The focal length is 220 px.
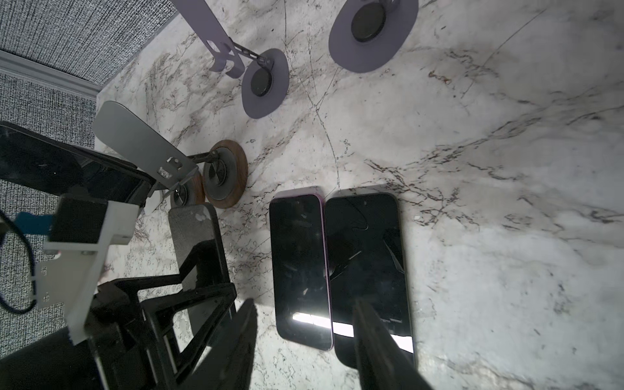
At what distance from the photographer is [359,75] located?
217 mm

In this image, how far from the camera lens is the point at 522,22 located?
158 millimetres

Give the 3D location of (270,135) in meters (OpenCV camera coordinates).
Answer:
(-0.054, -0.071, 0.273)

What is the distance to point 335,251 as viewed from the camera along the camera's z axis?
214 millimetres

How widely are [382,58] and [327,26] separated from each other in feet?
0.260

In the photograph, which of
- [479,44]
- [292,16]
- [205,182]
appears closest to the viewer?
[479,44]

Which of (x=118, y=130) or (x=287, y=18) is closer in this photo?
(x=118, y=130)

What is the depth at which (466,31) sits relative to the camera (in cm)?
17.4

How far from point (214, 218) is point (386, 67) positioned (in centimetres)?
21.5

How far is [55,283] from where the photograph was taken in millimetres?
140

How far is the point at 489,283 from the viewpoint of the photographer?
164 millimetres

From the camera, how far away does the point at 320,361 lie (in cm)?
22.8

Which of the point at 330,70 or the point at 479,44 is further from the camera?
the point at 330,70

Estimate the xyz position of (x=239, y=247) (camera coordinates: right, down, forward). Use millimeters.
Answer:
(-98, 65, 291)

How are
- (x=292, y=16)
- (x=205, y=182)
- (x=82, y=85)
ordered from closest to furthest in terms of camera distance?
(x=292, y=16) → (x=205, y=182) → (x=82, y=85)

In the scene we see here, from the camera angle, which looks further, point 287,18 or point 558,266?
point 287,18

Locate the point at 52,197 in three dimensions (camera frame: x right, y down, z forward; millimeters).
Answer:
(-744, 7, 591)

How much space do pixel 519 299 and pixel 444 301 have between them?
0.145ft

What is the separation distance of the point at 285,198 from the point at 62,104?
0.857 metres

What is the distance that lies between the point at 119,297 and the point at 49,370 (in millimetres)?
49

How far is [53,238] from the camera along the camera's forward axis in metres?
0.135

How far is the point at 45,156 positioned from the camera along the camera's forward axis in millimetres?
230

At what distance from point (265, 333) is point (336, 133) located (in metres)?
0.234
